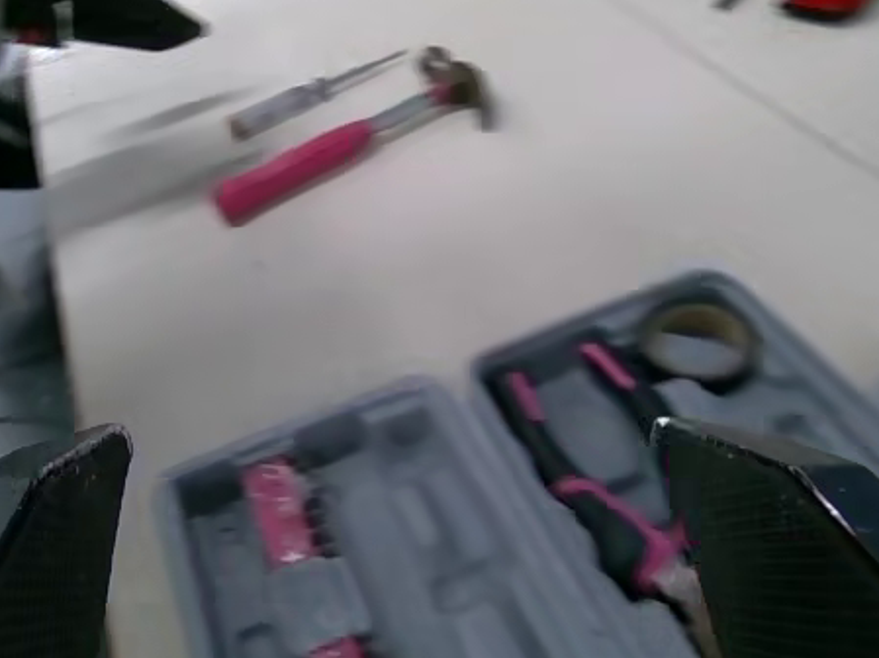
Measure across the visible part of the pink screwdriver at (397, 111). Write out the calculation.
Actual size ~ 14.0 cm
Edge pixels: (261, 164), (482, 78)
Apparent size = sqrt((482 - 261)**2 + (164 - 78)**2) = 237 px
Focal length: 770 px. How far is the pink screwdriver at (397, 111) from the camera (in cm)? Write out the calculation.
Depth = focal length * actual size / apparent size = 770 * 14.0 / 237 = 45.5 cm
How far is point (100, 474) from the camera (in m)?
0.09
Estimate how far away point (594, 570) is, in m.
0.25
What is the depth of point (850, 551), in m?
0.06
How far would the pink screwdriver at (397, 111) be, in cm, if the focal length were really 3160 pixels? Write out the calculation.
Depth = focal length * actual size / apparent size = 3160 * 14.0 / 237 = 186.7 cm
